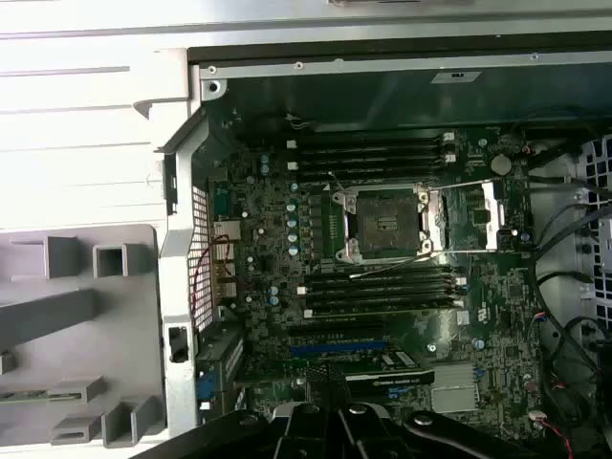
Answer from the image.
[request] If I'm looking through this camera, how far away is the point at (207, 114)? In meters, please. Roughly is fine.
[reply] 0.23 meters
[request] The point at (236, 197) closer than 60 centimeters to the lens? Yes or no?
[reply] yes
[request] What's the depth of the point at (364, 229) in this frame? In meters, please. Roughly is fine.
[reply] 0.36 meters
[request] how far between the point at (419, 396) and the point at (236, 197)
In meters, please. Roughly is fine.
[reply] 0.26 meters
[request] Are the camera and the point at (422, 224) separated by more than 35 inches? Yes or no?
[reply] no
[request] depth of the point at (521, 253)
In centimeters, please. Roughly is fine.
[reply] 37 centimeters
